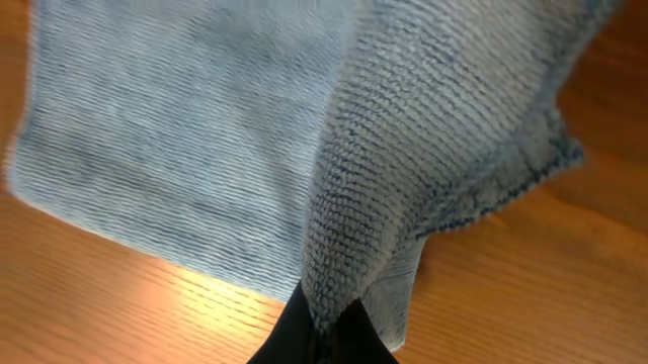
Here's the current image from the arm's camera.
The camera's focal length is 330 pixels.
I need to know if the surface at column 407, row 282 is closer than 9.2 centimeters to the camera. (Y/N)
N.

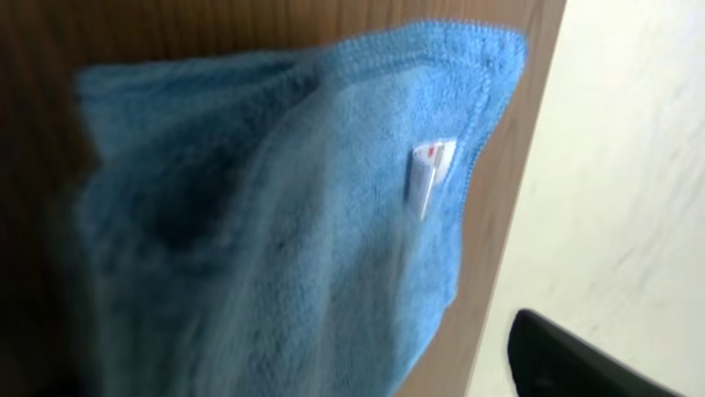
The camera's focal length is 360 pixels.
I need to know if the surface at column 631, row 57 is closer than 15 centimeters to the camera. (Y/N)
N.

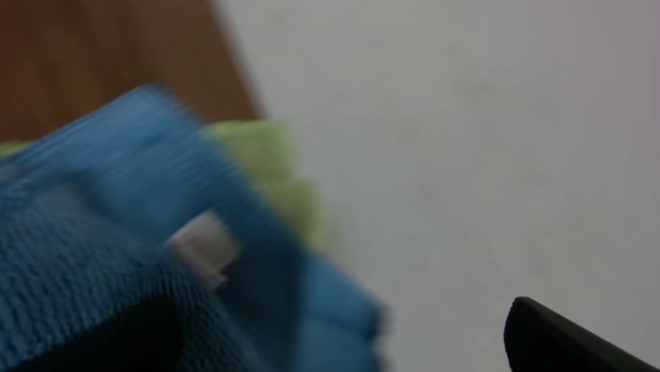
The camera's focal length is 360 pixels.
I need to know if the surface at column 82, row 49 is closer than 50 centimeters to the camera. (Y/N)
Y.

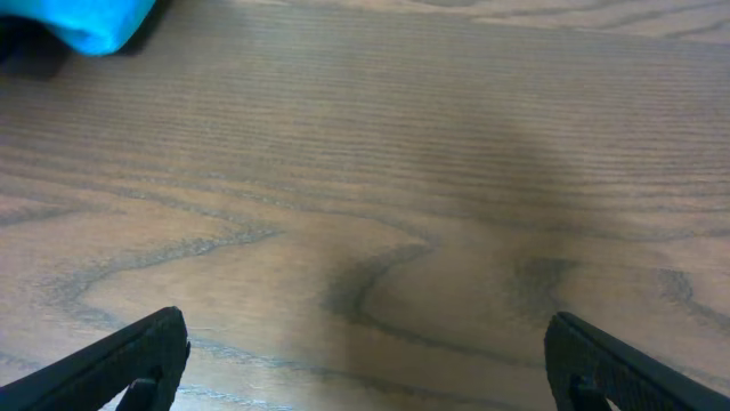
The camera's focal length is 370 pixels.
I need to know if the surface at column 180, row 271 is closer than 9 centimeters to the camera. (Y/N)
N.

